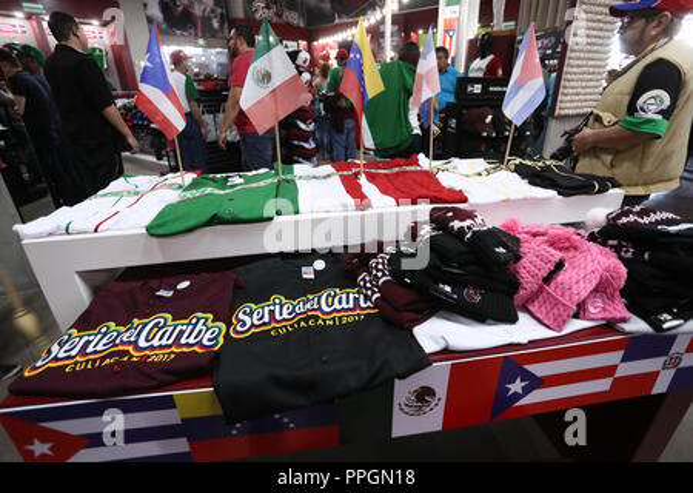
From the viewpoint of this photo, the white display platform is 118.6 centimetres away.
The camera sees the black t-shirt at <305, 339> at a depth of 88.0 centimetres.
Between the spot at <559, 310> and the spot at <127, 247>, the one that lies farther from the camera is the spot at <127, 247>.
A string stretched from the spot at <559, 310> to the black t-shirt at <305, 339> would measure 57.0 centimetres.
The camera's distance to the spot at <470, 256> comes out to 89.5 centimetres.
